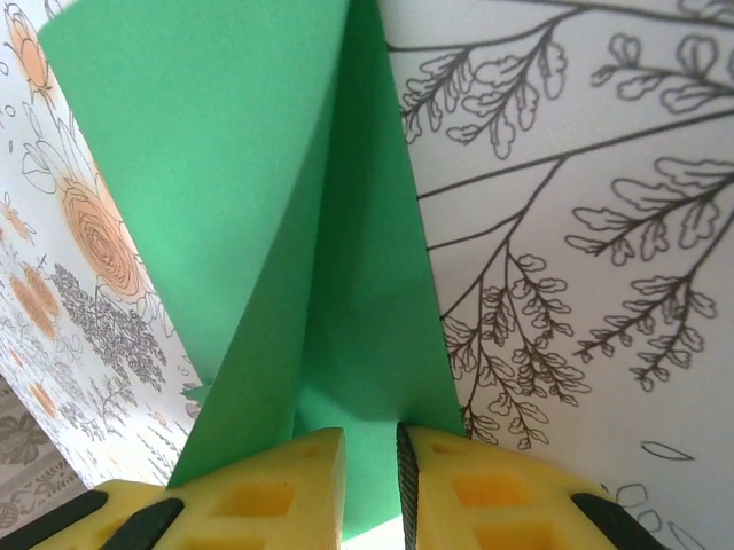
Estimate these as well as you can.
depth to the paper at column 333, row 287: 8 cm.
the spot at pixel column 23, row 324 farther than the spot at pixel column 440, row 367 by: 21 cm.
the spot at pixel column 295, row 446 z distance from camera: 8 cm.
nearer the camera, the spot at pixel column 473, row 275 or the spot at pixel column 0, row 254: The spot at pixel column 473, row 275.
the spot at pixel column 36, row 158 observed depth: 14 cm.
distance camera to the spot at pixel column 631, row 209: 5 cm.
